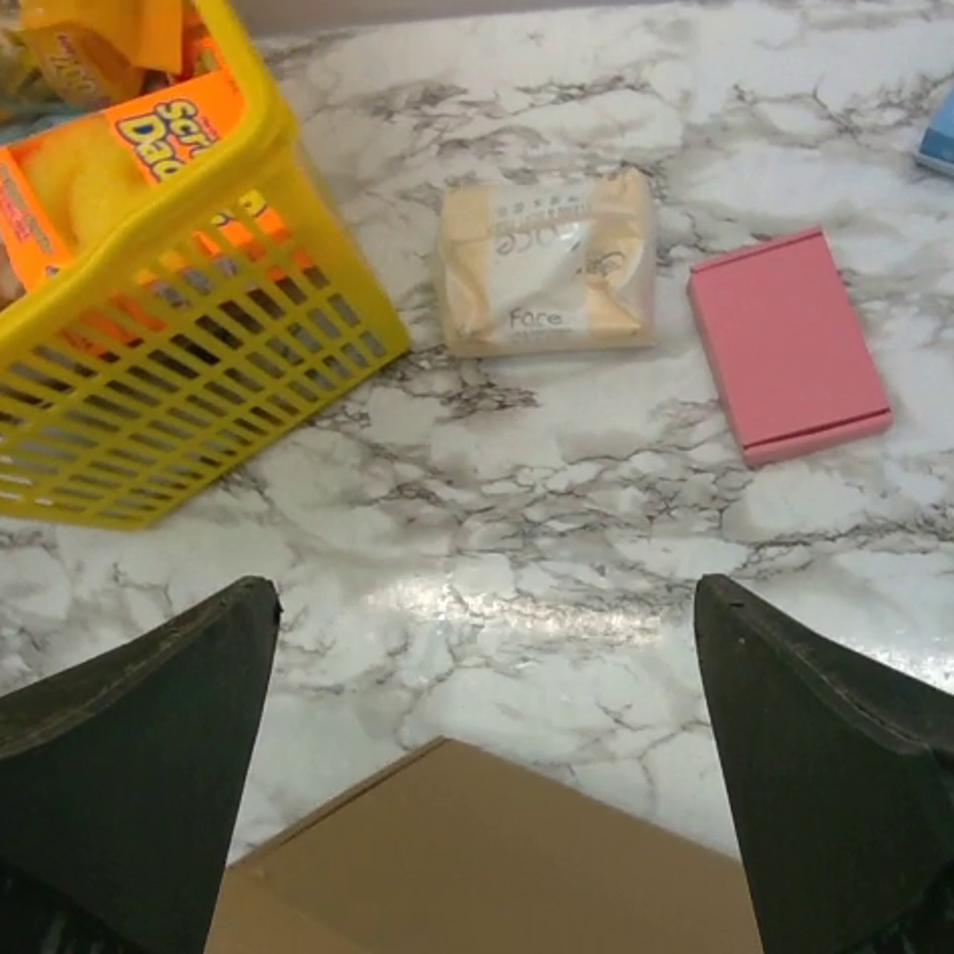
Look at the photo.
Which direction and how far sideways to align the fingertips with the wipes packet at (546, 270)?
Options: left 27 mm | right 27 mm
right 27 mm
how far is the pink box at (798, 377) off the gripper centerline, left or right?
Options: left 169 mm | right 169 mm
right 169 mm
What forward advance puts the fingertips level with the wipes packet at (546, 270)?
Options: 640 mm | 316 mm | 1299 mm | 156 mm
316 mm
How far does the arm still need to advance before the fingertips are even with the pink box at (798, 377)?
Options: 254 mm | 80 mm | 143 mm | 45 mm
254 mm
